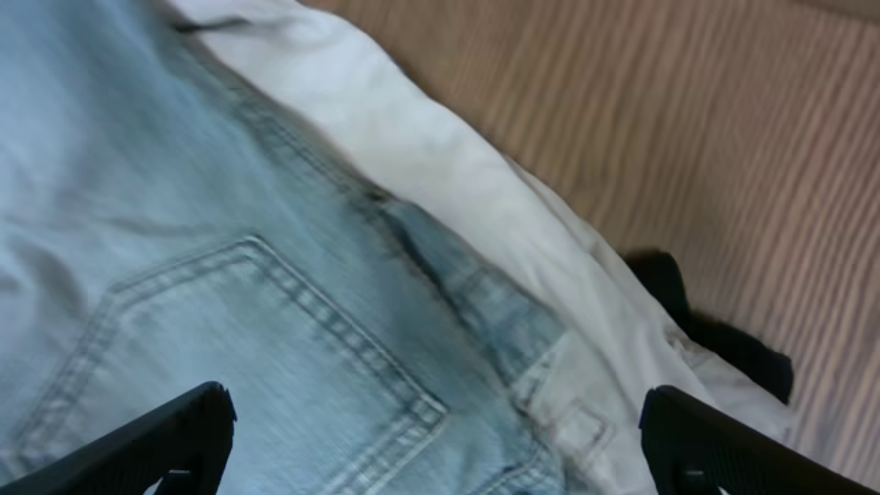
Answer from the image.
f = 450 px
The distance from the gripper fingertips to the trousers at (411, 138) is what?
14.5 cm
